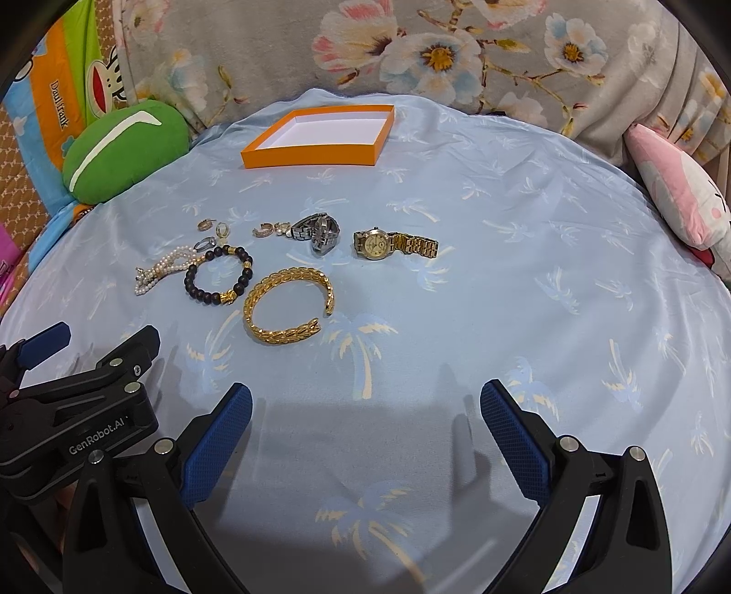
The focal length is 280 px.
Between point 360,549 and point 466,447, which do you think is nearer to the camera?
point 360,549

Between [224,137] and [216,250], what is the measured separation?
45.5cm

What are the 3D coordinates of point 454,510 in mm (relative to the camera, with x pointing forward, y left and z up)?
(94, -37, -87)

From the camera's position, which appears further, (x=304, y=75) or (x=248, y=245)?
(x=304, y=75)

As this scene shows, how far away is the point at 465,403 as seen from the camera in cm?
13.0

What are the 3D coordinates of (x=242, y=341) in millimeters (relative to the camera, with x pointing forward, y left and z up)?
(158, 75, -21)

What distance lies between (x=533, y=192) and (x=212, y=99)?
0.718 m

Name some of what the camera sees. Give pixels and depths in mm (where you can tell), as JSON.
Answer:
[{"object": "silver watch", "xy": [318, 233], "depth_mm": 207}, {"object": "gold cuff", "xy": [288, 306], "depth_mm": 176}, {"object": "dark bead bracelet", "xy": [218, 277]}, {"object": "pink plush", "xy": [681, 197]}, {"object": "gold watch", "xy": [393, 245], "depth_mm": 208}, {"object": "pearl strand", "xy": [157, 270]}]

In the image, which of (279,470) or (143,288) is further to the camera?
(143,288)

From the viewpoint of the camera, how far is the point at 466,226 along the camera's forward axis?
238 mm

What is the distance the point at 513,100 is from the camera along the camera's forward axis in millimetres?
447

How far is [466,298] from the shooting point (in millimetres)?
178

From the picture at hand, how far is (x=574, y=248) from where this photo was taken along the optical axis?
0.733ft

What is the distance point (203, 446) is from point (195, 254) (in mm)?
203

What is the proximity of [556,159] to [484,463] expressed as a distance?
1.797ft

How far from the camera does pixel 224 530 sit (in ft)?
0.275

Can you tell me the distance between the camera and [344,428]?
0.403ft

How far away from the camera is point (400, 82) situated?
46.6 cm
